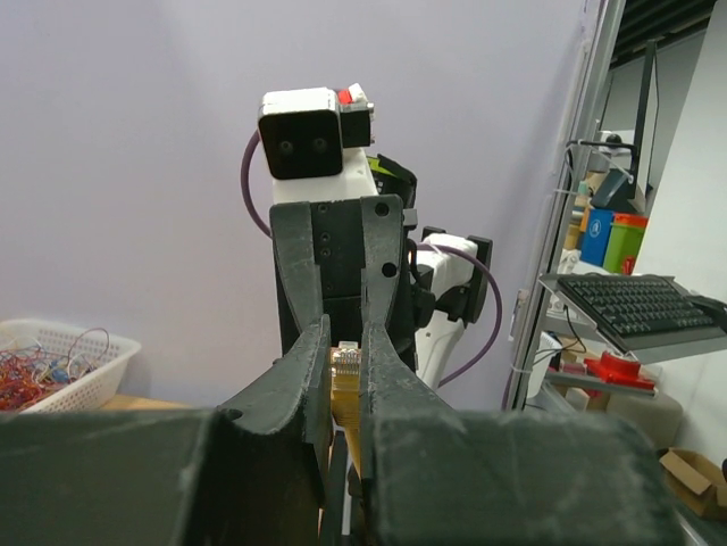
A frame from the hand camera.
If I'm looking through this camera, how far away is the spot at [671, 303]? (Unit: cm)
approximately 72.9 centimetres
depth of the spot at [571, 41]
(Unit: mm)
approximately 736 millimetres
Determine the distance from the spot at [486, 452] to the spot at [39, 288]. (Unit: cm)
approximately 101.5 centimetres
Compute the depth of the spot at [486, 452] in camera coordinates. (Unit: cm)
approximately 3.1 centimetres
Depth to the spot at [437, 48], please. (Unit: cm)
approximately 73.5 centimetres
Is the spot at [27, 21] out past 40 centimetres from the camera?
yes
